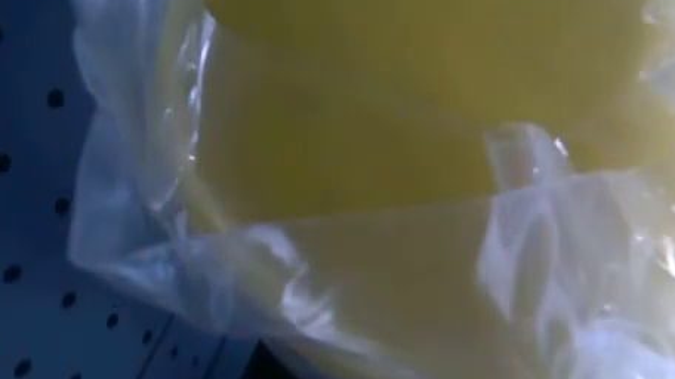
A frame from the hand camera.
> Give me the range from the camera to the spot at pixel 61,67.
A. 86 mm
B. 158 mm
B.
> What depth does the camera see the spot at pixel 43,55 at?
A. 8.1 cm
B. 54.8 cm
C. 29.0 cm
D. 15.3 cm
D.
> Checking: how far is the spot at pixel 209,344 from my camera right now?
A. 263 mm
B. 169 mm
A.
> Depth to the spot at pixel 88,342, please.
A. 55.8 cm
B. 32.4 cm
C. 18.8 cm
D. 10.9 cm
C.
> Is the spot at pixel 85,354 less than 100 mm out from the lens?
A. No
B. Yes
A.
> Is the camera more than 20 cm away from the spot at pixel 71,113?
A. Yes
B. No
B.
